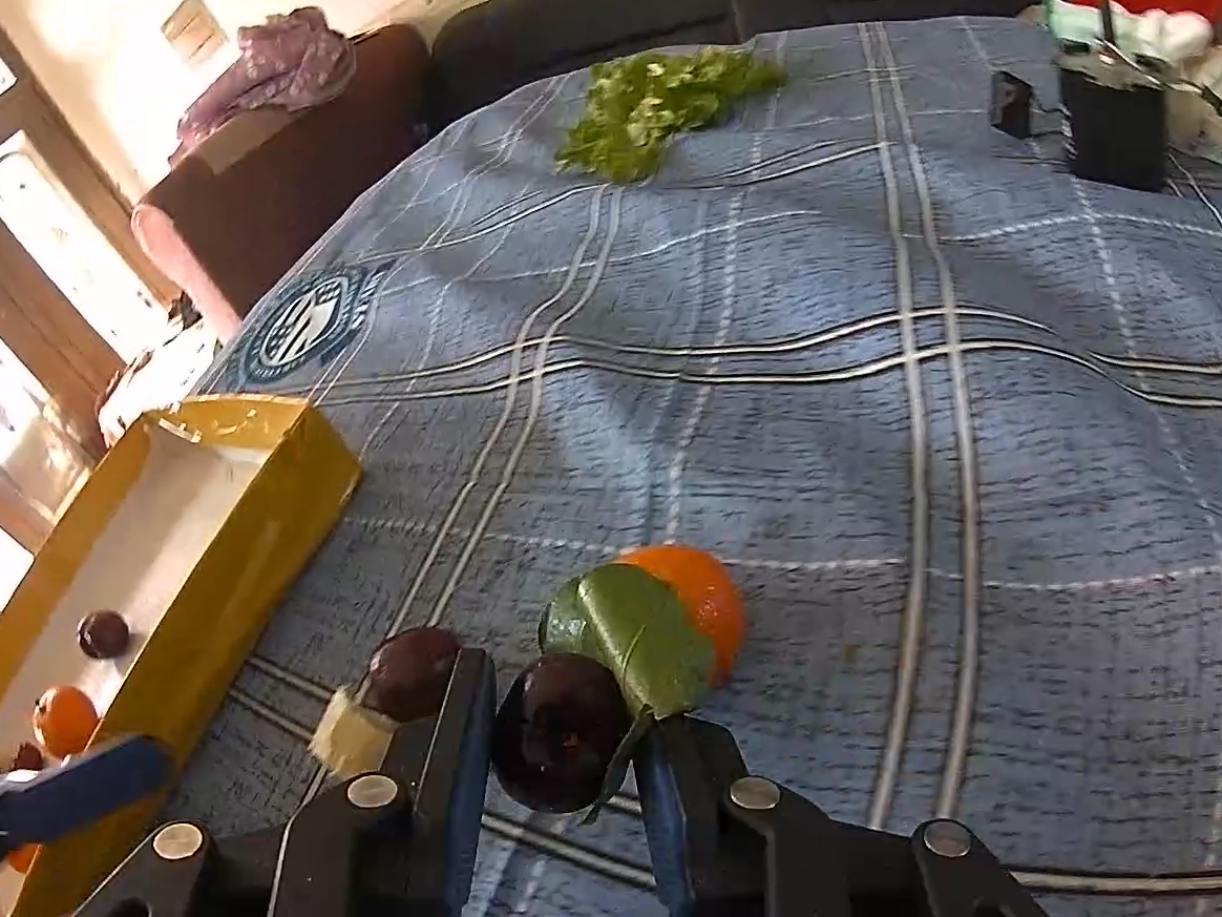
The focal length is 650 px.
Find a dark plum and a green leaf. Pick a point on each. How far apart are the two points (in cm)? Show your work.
Dark plum: at (557, 748), depth ≈ 10.4 cm
Green leaf: at (631, 638), depth ≈ 11.4 cm
Difference across the image ≈ 2.2 cm
Depth difference = 11.4 - 10.4 = 1.0 cm
Distance = sqrt(difference across the image^2 + depth difference^2) = sqrt(2.2^2 + 1.0^2) = 2.4 cm
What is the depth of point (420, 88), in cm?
147.3
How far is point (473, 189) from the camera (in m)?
0.43
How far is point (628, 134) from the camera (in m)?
0.38
